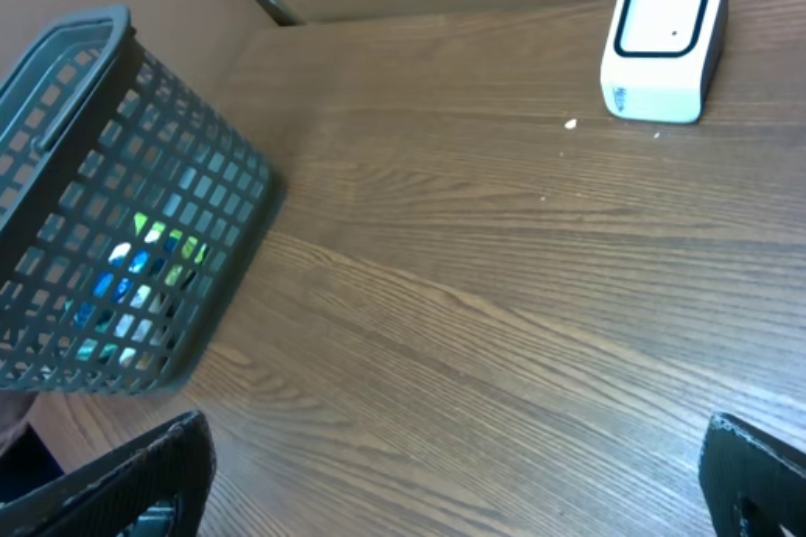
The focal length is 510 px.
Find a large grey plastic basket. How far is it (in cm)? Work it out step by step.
Position in the image: (119, 196)
Opposite edges: (119, 7), (119, 391)
Span in pixels = 391 − 7 = 384 px
True span ≈ 42.8 cm
Depth = focal length × true span ÷ span in pixels = 510 × 42.8 ÷ 384 = 56.8 cm
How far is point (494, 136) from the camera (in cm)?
57.9
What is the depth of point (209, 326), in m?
0.671
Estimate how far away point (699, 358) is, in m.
0.383
